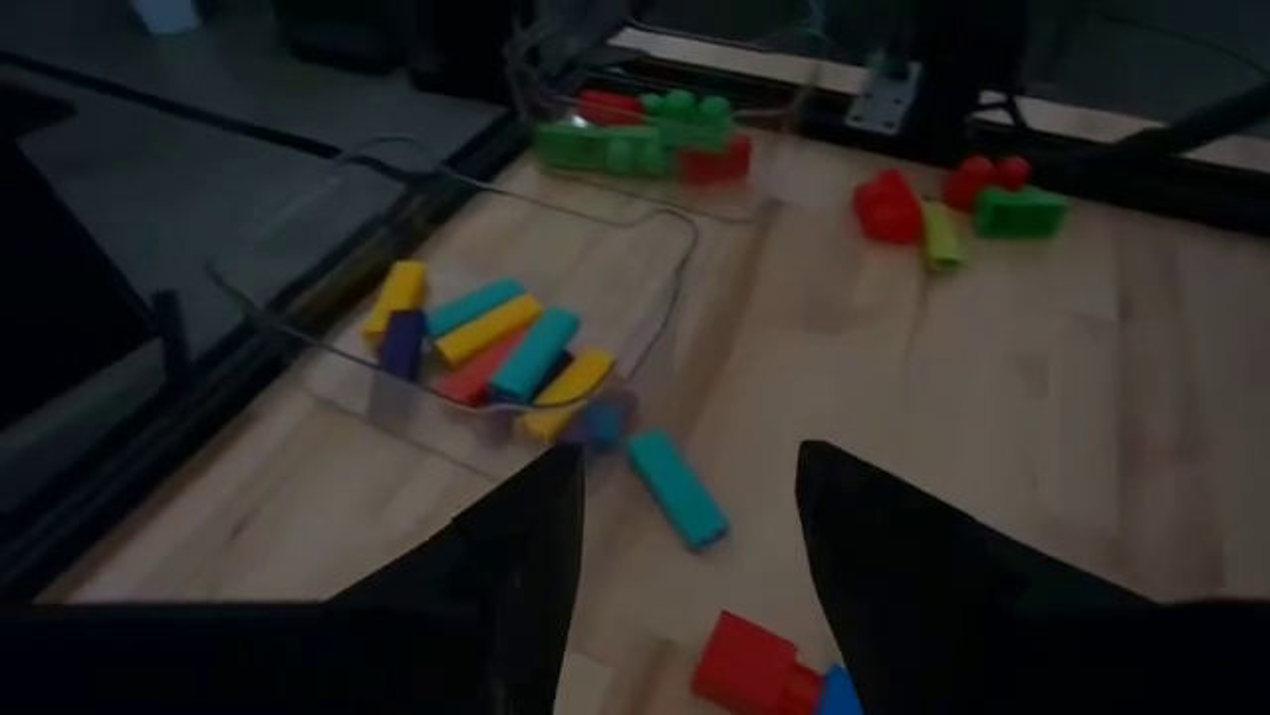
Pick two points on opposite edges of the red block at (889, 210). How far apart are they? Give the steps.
Physical size ≈ 4.6 cm
Edges: (860, 224), (915, 200)
Size in pixels = √((915 − 860)² + (224 − 200)²) = 60 px
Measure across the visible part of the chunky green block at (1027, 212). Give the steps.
Physical size ≈ 7.1 cm
Edges: (975, 212), (1066, 212)
Size in pixels = 1066 − 975 = 91 px
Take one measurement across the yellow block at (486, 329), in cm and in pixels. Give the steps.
Physical size ≈ 7.6 cm
Edges: (442, 355), (537, 300)
Size in pixels = √((537 − 442)² + (355 − 300)²) = 110 px
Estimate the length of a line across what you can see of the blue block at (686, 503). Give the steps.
Physical size ≈ 7.8 cm
Edges: (638, 435), (714, 542)
Size in pixels = √((714 − 638)² + (542 − 435)²) = 131 px
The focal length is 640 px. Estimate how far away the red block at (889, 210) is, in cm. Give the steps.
Depth = focal length × physical size ÷ size in pixels = 640 × 4.6 ÷ 60 = 49.1 cm
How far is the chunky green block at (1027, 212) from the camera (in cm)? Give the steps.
Depth = focal length × physical size ÷ size in pixels = 640 × 7.1 ÷ 91 = 49.9 cm
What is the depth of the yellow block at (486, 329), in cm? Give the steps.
Depth = focal length × physical size ÷ size in pixels = 640 × 7.6 ÷ 110 = 44.2 cm
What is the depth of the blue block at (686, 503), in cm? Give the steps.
Depth = focal length × physical size ÷ size in pixels = 640 × 7.8 ÷ 131 = 38.1 cm
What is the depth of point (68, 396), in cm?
145.1
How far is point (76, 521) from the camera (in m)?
0.35
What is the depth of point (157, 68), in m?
2.74
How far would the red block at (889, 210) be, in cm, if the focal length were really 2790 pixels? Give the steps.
Depth = focal length × physical size ÷ size in pixels = 2790 × 4.6 ÷ 60 = 213.9 cm
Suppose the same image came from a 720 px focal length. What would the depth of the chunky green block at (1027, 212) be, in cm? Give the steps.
Depth = focal length × physical size ÷ size in pixels = 720 × 7.1 ÷ 91 = 56.2 cm
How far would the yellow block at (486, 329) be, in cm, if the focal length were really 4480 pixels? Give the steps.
Depth = focal length × physical size ÷ size in pixels = 4480 × 7.6 ÷ 110 = 309.5 cm
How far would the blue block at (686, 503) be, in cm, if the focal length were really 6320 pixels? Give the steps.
Depth = focal length × physical size ÷ size in pixels = 6320 × 7.8 ÷ 131 = 376.3 cm
